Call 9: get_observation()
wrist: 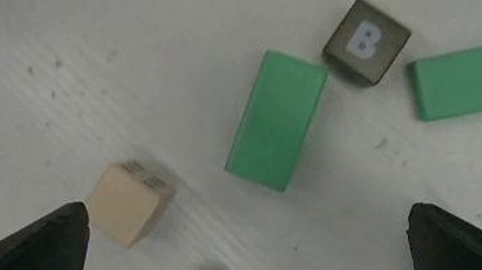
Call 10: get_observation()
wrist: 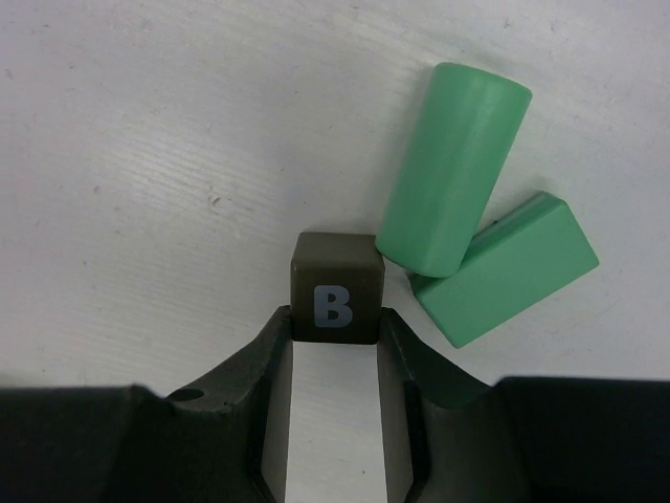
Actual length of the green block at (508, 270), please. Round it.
Best guess, 2 inches.
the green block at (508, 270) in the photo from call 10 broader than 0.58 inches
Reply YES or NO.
YES
